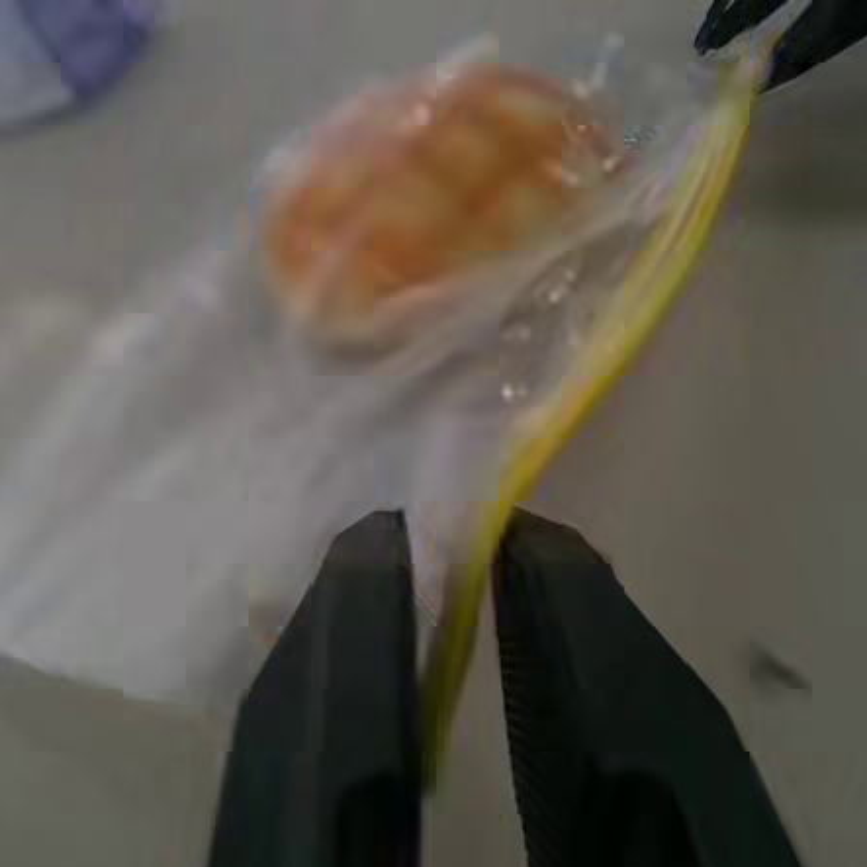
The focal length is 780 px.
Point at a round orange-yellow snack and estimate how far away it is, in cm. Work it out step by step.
Position in the image: (441, 175)
Edges: (278, 293), (562, 88)
Size in pixels = sqrt((562 - 278)^2 + (293 - 88)^2) = 350 px
Real size: about 8.9 cm
Distance = focal length * real size / size in pixels = 780 * 8.9 / 350 = 19.8 cm
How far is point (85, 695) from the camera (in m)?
0.154
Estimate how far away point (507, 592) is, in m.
0.083
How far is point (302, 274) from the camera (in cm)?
19.5
